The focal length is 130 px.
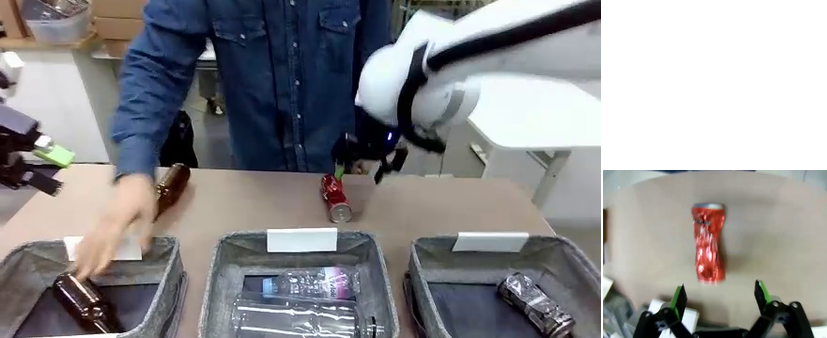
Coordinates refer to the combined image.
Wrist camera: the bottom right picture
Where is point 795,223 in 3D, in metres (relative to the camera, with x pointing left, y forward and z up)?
(-0.120, 0.152, 0.049)

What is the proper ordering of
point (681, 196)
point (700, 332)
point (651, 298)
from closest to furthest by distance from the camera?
point (700, 332) < point (681, 196) < point (651, 298)

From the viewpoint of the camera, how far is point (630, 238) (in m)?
0.267

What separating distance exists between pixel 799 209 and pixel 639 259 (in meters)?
0.333

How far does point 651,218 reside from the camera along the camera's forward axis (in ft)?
0.758

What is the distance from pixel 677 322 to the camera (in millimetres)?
79

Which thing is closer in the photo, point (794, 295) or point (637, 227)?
point (794, 295)

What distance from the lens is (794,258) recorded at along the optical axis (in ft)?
0.527

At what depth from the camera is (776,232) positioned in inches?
6.49

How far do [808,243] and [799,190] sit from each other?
0.264 feet

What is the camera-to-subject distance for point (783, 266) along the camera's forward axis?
0.168 m

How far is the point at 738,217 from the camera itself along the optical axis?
0.181 meters

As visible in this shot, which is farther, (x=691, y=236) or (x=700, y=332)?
(x=691, y=236)

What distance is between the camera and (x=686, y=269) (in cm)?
22.9

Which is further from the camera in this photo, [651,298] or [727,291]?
[651,298]

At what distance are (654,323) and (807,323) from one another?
0.114 meters

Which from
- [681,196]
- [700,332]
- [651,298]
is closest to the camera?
[700,332]

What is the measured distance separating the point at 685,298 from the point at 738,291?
104 millimetres

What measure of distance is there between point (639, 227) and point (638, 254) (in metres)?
0.064

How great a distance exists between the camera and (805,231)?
0.149 meters

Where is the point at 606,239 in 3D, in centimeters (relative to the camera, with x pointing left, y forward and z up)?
(33.8, 30.4, 5.7)

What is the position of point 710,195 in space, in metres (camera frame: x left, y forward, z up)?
(0.002, 0.184, 0.096)

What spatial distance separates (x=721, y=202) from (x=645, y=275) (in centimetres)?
23.7
